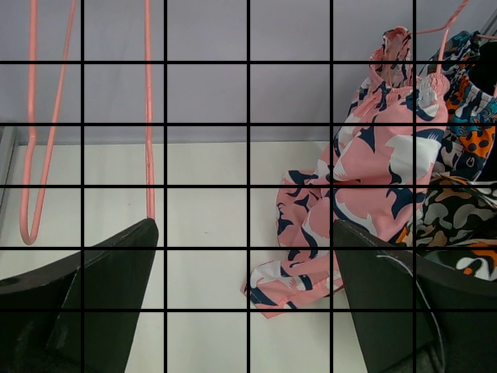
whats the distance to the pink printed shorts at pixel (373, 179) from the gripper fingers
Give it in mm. Roughly 300 millimetres.
